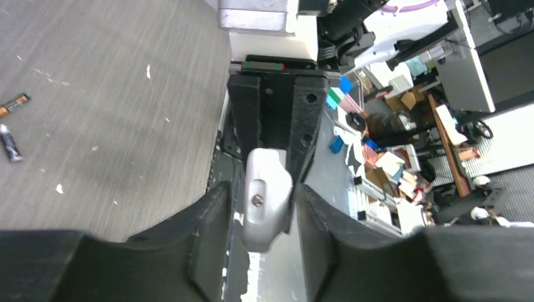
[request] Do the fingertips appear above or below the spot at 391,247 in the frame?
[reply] In the frame, the fingertips are above the spot at 391,247.
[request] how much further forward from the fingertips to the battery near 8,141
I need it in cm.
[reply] 11.7 centimetres in the pointing direction.
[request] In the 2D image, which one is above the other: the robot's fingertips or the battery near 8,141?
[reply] In the 2D image, the battery near 8,141 is above the robot's fingertips.
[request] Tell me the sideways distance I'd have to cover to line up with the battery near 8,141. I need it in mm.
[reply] It's 280 millimetres left.
